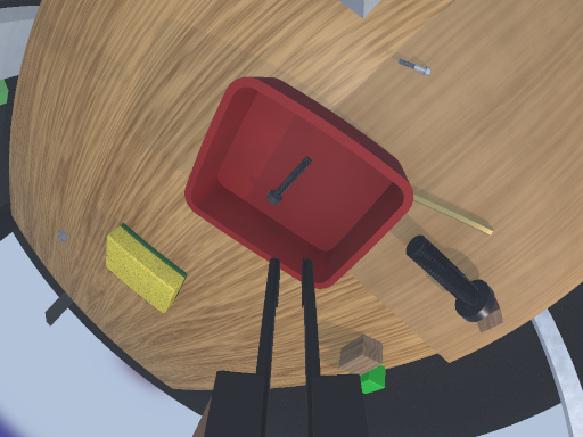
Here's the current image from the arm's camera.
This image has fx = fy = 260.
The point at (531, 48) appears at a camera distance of 9.9 cm.
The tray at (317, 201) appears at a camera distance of 19.9 cm.
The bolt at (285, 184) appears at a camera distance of 18.9 cm.
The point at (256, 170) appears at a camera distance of 19.8 cm.
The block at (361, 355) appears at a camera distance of 24.3 cm.
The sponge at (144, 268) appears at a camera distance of 25.8 cm.
